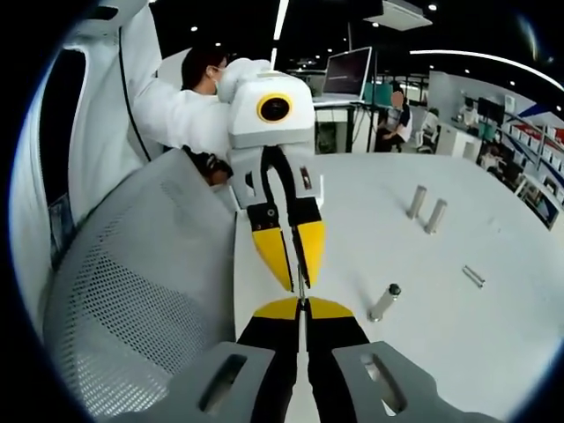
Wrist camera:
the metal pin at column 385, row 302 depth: 14.6 cm.
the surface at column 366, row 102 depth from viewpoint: 156.6 cm.
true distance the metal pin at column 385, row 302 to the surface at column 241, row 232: 23.8 cm.
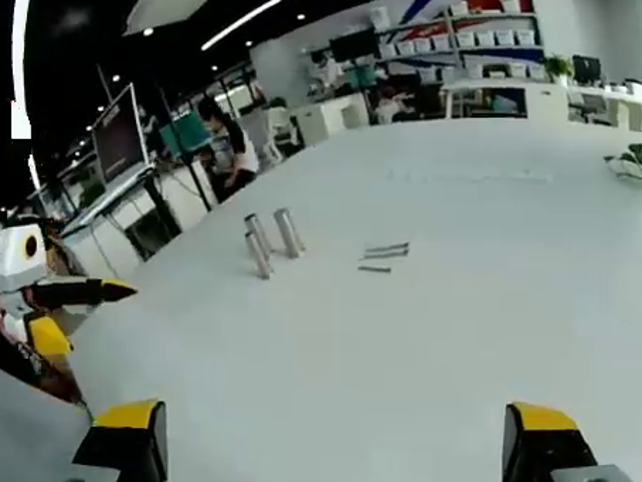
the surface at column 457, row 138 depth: 64.2 cm.
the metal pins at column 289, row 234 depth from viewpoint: 38.0 cm.
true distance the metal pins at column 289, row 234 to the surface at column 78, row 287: 27.4 cm.
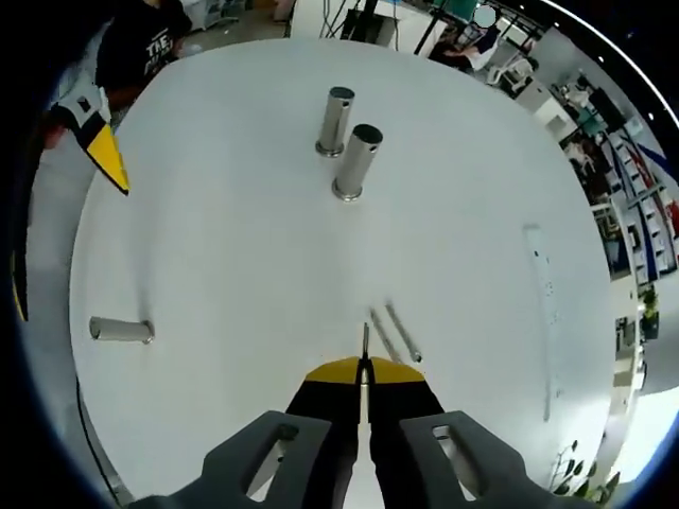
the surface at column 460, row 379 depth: 16.0 cm.
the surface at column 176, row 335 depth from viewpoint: 12.0 cm.
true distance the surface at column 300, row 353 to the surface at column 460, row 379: 13.7 cm.
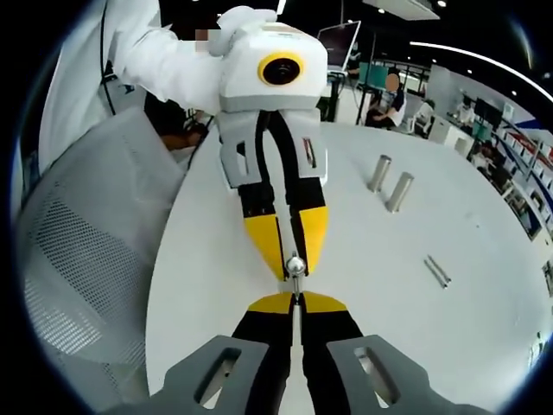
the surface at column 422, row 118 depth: 214.3 cm.
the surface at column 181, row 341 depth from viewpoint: 11.5 cm.
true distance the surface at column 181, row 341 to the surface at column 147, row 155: 26.5 cm.
